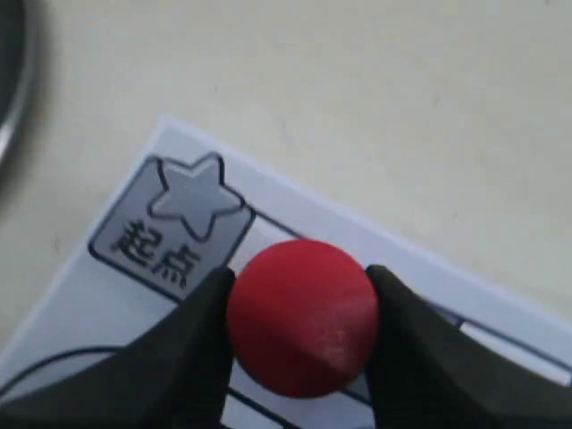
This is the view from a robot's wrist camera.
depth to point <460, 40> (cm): 21
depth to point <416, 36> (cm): 21
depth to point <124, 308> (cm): 17
